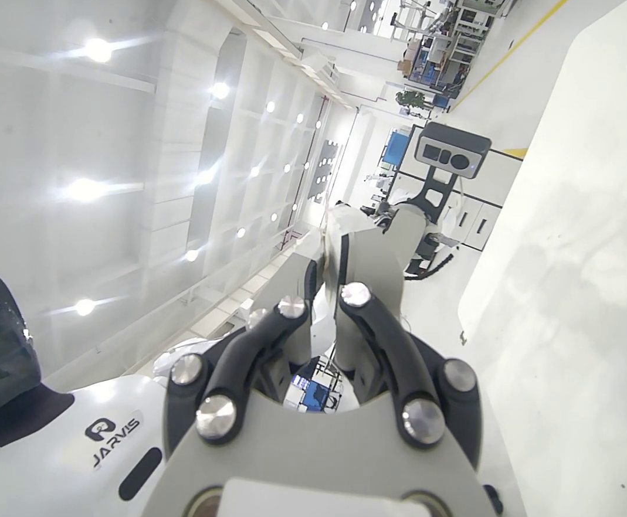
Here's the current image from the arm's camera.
Question: When you look at this photo, can you tell me which of the two, the point at <491, 185> or the point at <375, 119>, is positioned farther away from the camera that took it?
Answer: the point at <375, 119>

Question: Estimate the depth separation of the point at <178, 251> relative to the point at <384, 431>.
Answer: 5.60 meters

Question: How far away does the point at <78, 241> sit from the point where this was shot?
Answer: 3.95 meters

Question: The point at <29, 109> farther than the point at <198, 426> by?
Answer: 2.54 meters

Question: How much distance lies between the point at <178, 251> and the point at <78, 241>, point to point?
Answer: 1.87 meters

